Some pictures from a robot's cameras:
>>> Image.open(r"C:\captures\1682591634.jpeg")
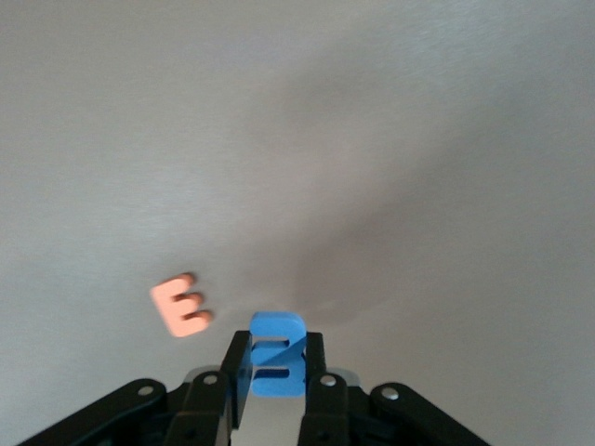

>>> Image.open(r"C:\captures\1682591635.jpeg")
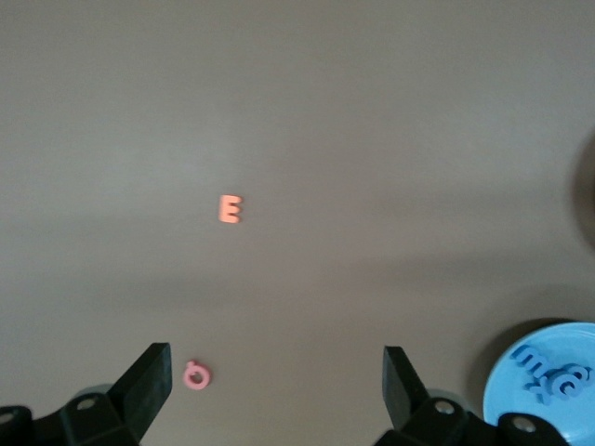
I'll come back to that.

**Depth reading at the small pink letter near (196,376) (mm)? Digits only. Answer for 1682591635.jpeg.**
459

